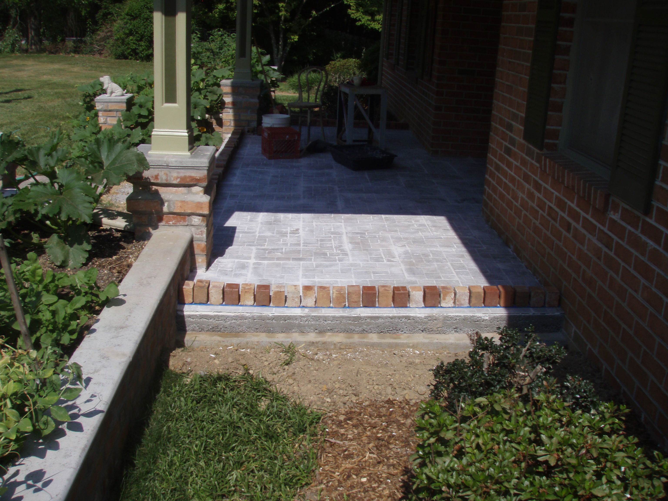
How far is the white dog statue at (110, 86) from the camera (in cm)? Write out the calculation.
Edge pixels: (106, 75), (117, 96)
Real span ~ 29.8 cm
Span in the image = sqrt((117 - 106)**2 + (96 - 75)**2) = 24 px
Focal length ~ 590 px
Depth = focal length * real span / span in the image = 590 * 29.8 / 24 = 732.6 cm
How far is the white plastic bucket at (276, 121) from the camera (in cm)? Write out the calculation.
Edge pixels: (262, 120), (290, 120)
Real span ~ 36.2 cm
Span in the image = 290 - 262 = 28 px
Depth = focal length * real span / span in the image = 590 * 36.2 / 28 = 762.8 cm
